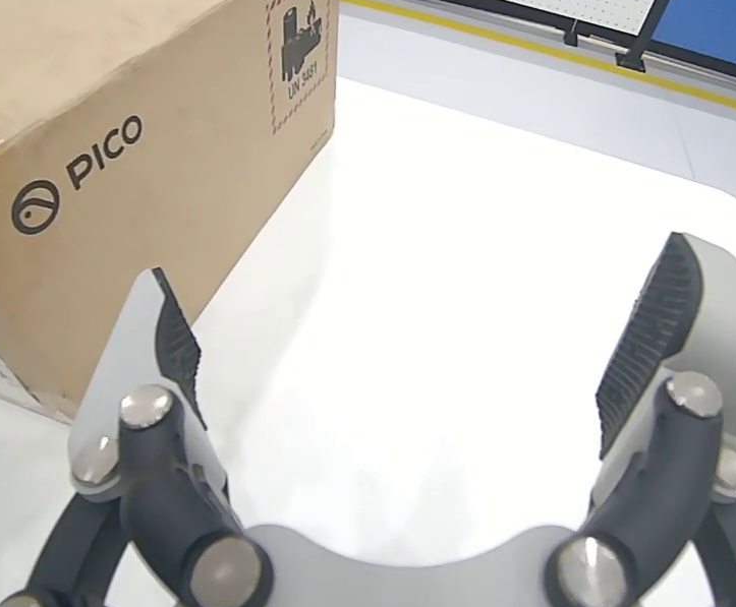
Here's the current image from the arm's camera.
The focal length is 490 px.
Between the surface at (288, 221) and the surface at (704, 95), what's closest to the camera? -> Going with the surface at (288, 221).
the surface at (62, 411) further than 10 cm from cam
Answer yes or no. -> Yes.
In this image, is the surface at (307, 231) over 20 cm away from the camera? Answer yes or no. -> Yes.
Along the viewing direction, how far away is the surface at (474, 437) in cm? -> Depth: 28.4 cm.
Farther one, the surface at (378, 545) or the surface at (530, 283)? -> The surface at (530, 283) is further.
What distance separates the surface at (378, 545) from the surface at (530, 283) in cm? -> Approximately 18.9 cm.
